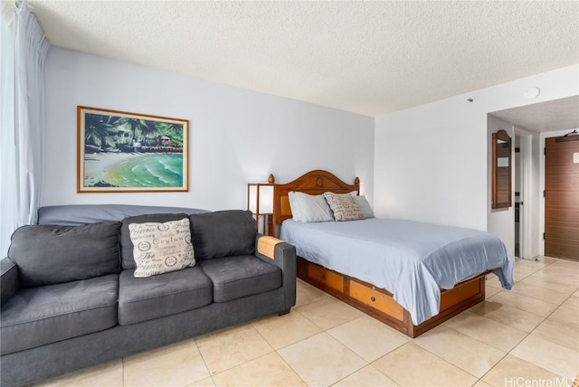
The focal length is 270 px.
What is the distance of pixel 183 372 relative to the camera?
172 cm

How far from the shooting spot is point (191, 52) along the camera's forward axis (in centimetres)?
258

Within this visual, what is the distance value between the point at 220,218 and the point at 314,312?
130 cm

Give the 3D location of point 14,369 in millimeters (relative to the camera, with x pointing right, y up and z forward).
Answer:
(-1518, -970, 1474)

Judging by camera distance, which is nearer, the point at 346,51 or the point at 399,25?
the point at 399,25

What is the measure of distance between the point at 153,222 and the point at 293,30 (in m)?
2.02

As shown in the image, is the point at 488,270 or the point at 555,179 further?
the point at 555,179

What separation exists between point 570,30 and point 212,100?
3.39m

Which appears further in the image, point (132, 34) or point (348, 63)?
point (348, 63)

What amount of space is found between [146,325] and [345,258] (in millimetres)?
1707

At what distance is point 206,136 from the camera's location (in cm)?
323

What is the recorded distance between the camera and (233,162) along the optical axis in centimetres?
343

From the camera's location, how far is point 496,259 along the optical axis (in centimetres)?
252

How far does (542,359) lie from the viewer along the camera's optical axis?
184cm

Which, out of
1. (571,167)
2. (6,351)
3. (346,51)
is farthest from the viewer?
(571,167)

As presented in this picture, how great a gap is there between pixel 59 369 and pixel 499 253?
11.6ft

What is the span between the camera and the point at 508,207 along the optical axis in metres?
3.82

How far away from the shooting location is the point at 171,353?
191 cm

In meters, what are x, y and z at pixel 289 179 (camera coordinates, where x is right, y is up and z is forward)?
(0.01, 0.21, 3.93)

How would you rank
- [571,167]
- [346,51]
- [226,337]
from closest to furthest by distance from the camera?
1. [226,337]
2. [346,51]
3. [571,167]

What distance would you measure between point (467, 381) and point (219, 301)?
171 cm

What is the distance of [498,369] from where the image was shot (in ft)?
5.70

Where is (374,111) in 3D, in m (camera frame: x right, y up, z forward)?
(1.43, 1.39, 4.54)
